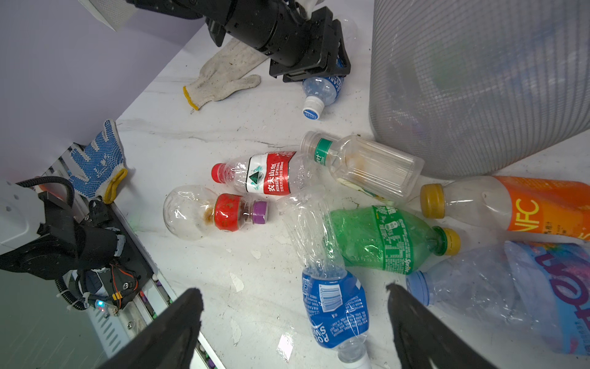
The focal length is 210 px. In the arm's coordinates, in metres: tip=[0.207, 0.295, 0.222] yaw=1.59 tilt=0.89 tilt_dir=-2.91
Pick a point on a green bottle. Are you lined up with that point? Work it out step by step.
Green bottle: at (382, 239)
Where the gripper would land if lowered vertically: (322, 282)
Offset right in the picture ≈ 0.069 m
Offset up in the picture ≈ 0.041 m
Picture right, in the arm's axes = (cos(yaw), sin(yaw)) = (cos(1.59), sin(1.59)) = (-0.019, 1.000)
Picture up, in the arm's axes = (-sin(yaw), cos(yaw)) = (-1.000, -0.019)
Move = offset right × picture right + offset up × picture up = 0.069 × (-0.019, 1.000) + 0.041 × (-1.000, -0.019) = (-0.042, 0.068) m
Target = tip + move = (0.207, 0.295) + (-0.042, 0.068) = (0.165, 0.363) m
Length of the move = √((-0.042)² + 0.068²) = 0.080 m
Lined up (within 0.02 m)? 0.080 ≥ 0.02, so no
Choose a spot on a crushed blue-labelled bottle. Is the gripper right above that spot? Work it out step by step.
Crushed blue-labelled bottle: at (335, 306)
Where the gripper would land if lowered vertically: (322, 282)
Offset right in the picture ≈ 0.012 m
Offset up in the picture ≈ -0.022 m
Picture right, in the arm's axes = (cos(yaw), sin(yaw)) = (cos(1.59), sin(1.59)) = (-0.019, 1.000)
Picture up, in the arm's axes = (-sin(yaw), cos(yaw)) = (-1.000, -0.019)
Move = offset right × picture right + offset up × picture up = 0.012 × (-0.019, 1.000) + (-0.022) × (-1.000, -0.019) = (0.022, 0.012) m
Target = tip + move = (0.207, 0.295) + (0.022, 0.012) = (0.229, 0.307) m
Length of the move = √(0.022² + 0.012²) = 0.025 m
Lined up (within 0.02 m)? 0.025 ≥ 0.02, so no
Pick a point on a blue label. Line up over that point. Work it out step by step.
Blue label: at (335, 82)
Where the gripper would land if lowered vertically: (322, 282)
Offset right in the picture ≈ 0.036 m
Offset up in the picture ≈ 0.260 m
Picture right, in the arm's axes = (cos(yaw), sin(yaw)) = (cos(1.59), sin(1.59)) = (-0.019, 1.000)
Picture up, in the arm's axes = (-sin(yaw), cos(yaw)) = (-1.000, -0.019)
Move = offset right × picture right + offset up × picture up = 0.036 × (-0.019, 1.000) + 0.260 × (-1.000, -0.019) = (-0.261, 0.031) m
Target = tip + move = (0.207, 0.295) + (-0.261, 0.031) = (-0.054, 0.326) m
Length of the move = √((-0.261)² + 0.031²) = 0.263 m
Lined up before the move (within 0.02 m)? 0.263 ≥ 0.02, so no
